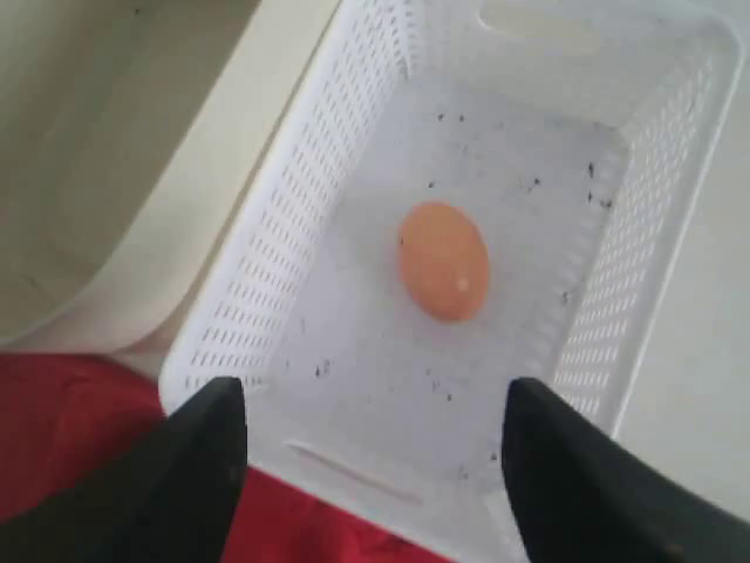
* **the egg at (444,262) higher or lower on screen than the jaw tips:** higher
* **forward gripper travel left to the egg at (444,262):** 16cm
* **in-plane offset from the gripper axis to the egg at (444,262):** right 4cm / down 3cm
